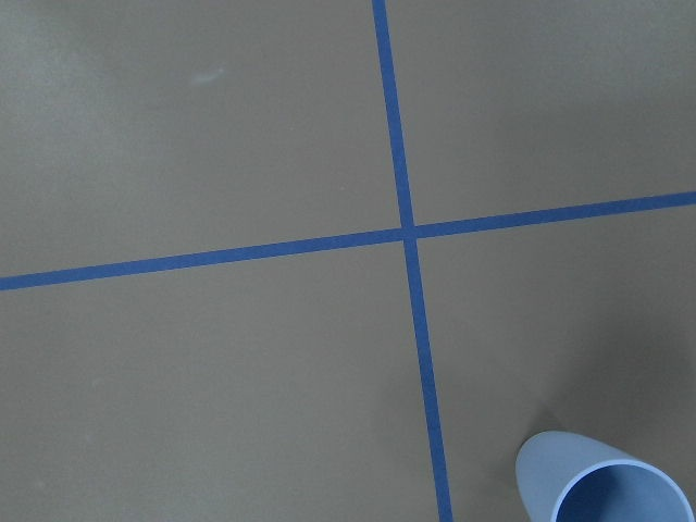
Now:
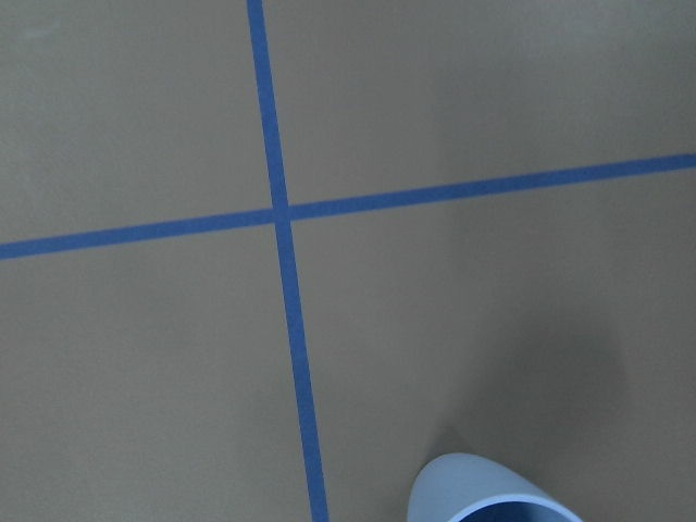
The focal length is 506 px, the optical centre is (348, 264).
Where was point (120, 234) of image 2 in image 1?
[276, 248]
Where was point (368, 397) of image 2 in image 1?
[480, 384]
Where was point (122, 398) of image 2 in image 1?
[280, 382]
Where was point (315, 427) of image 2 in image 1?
[437, 408]
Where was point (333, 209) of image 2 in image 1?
[451, 229]
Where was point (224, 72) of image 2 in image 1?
[361, 113]
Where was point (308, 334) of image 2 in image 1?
[430, 332]
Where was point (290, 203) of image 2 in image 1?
[416, 224]
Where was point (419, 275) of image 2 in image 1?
[522, 285]
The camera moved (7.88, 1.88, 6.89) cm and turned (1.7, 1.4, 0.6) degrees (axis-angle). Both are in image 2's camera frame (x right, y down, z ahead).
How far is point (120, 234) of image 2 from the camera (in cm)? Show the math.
In image 1: (276, 248)
Lens distortion: small
With the camera's turn undone = (276, 248) rotated by (-1.7, -1.4, -0.6) degrees = (263, 264)
Shift in x = 263 - 120 = 143 px
Pixels from centre = 263 - 348 = -85 px
Depth = (focal length * move right - pixels from centre * move ahead) / shift = (506 * 7.88 - (-85) * 6.89) / 143 = (3987.28 - (-585.65)) / 143 = 4572.93 / 143 = 32.0 cm
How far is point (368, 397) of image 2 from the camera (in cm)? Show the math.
In image 1: (480, 384)
Lens distortion: small
With the camera's turn undone = (480, 384) rotated by (-1.7, -1.4, -0.6) degrees = (469, 398)
Shift in x = 469 - 368 = 101 px
Pixels from centre = 469 - 348 = 121 px
Depth = (focal length * move right - pixels from centre * move ahead) / shift = (506 * 7.88 - 121 * 6.89) / 101 = (3987.28 - 833.69) / 101 = 3153.59 / 101 = 31.2 cm
